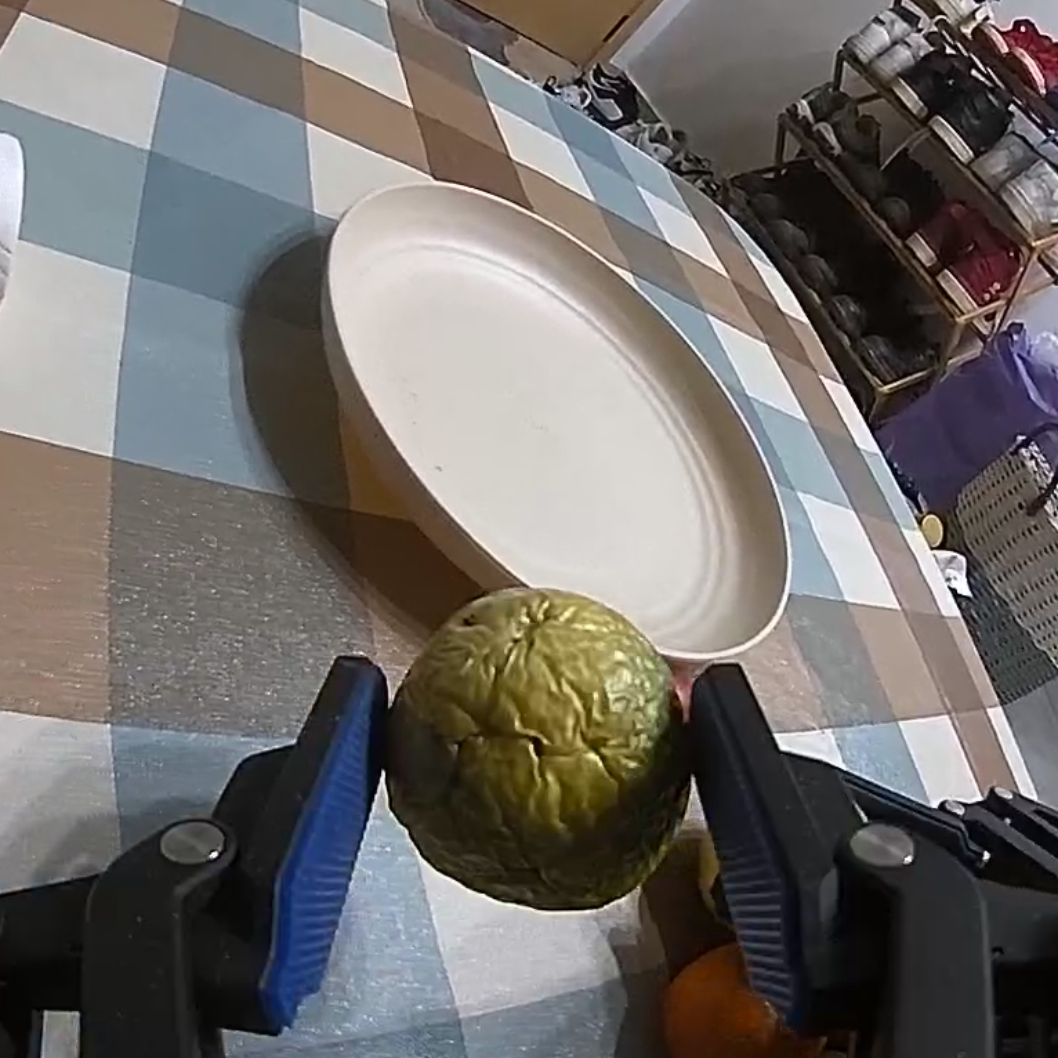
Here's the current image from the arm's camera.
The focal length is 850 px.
The cream plate seen at column 423, row 260 is the target; the vertical direction the wrinkled green fruit seen at column 540, row 750 needs to travel in the image is up.
the wrinkled green fruit seen at column 540, row 750 is the destination; in depth from the camera, the cream plate seen at column 423, row 260 goes closer
